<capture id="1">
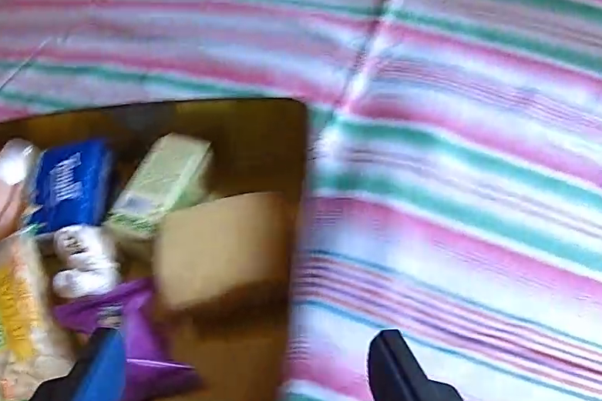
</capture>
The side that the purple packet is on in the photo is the left.
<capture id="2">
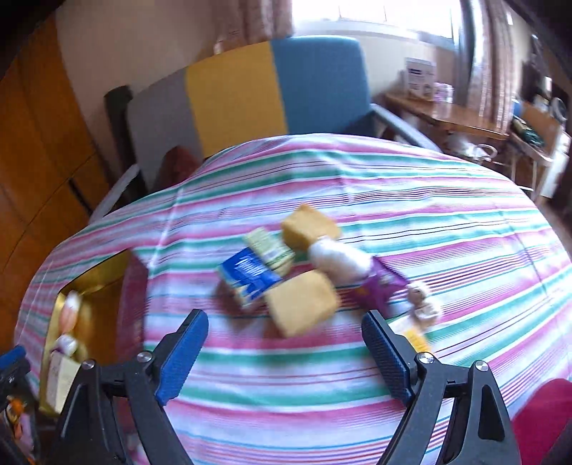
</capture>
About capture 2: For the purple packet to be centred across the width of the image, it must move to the left.
